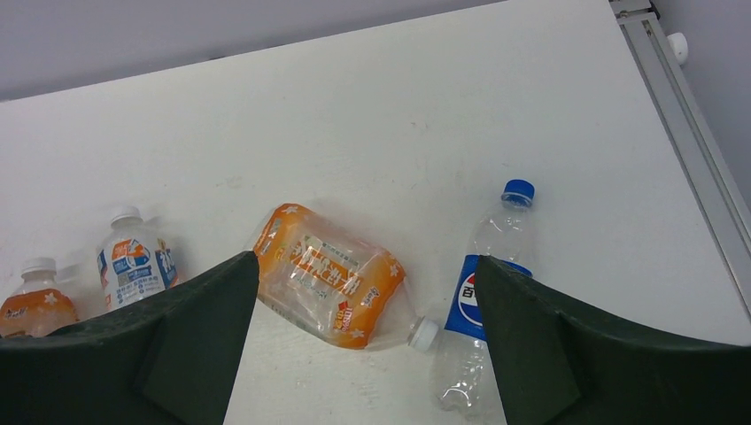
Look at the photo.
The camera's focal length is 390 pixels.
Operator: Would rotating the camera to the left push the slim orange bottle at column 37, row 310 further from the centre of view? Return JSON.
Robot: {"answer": "no"}
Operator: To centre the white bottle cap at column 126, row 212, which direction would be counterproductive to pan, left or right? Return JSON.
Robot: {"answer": "right"}
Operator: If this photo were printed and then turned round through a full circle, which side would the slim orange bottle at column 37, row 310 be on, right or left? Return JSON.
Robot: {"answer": "left"}
